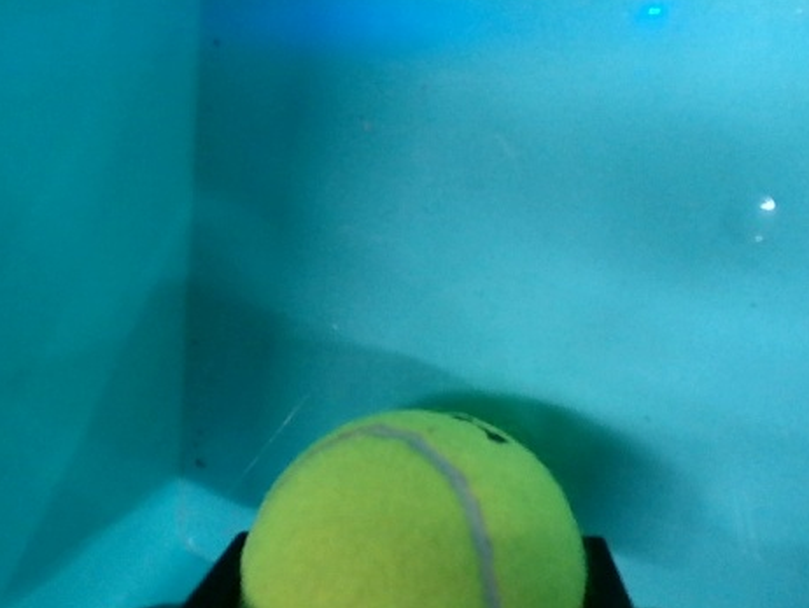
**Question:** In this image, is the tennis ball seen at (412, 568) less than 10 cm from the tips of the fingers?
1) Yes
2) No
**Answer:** 1

